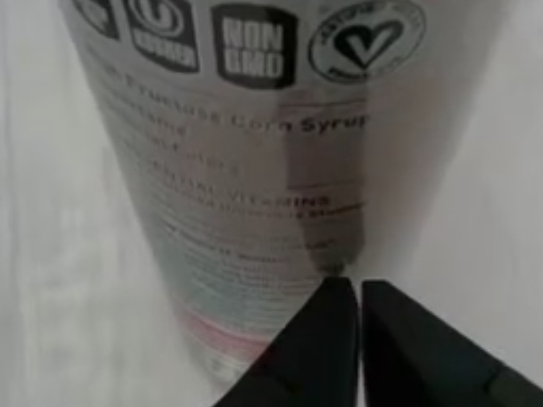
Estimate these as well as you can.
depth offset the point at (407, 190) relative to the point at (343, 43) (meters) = 0.032
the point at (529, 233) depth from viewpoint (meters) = 0.202
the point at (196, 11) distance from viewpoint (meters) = 0.066
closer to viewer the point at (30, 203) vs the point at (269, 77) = point at (269, 77)
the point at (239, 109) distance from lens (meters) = 0.078
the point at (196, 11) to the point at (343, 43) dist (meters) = 0.015
